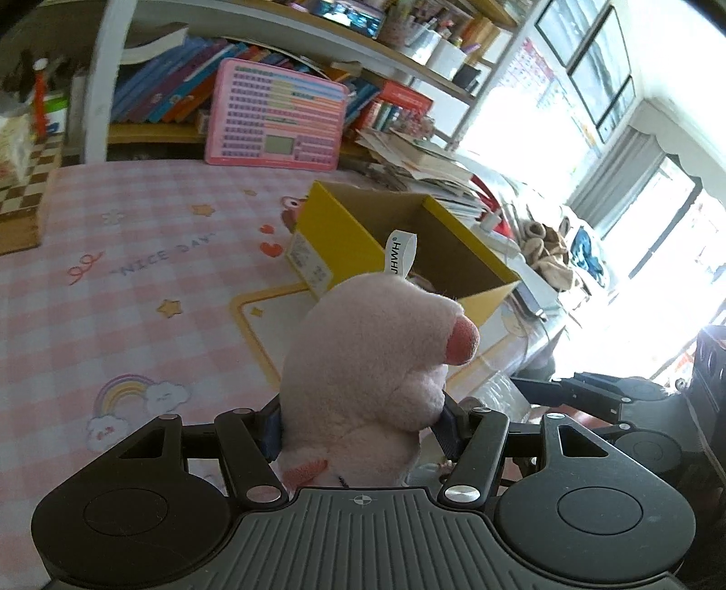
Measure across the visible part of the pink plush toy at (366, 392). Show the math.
Real span ≈ 5.5 cm
Opposite edges: (289, 350), (429, 427)
Apparent span = √((429 - 289)² + (427 - 350)²) = 160 px
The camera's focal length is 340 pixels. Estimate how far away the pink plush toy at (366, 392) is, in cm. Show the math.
Depth = focal length · real span / apparent span = 340 · 5.5 / 160 = 11.7 cm
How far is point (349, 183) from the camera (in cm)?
74.5
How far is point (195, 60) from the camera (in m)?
0.448
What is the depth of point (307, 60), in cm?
59.9
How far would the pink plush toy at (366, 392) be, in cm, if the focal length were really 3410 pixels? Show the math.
Depth = focal length · real span / apparent span = 3410 · 5.5 / 160 = 117.2 cm
